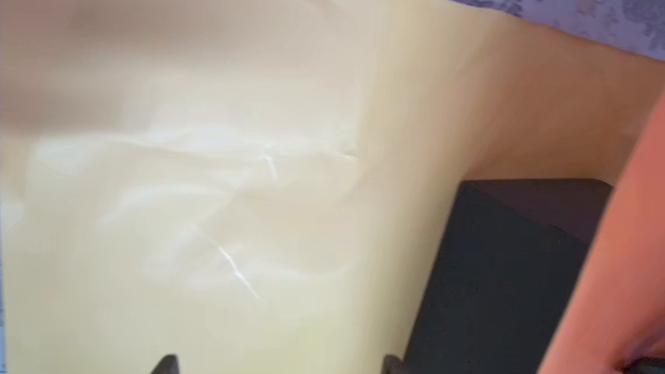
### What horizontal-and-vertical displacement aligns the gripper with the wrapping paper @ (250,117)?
left: 14 mm / up: 30 mm

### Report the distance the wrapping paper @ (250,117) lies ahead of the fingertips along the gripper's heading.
~79 mm

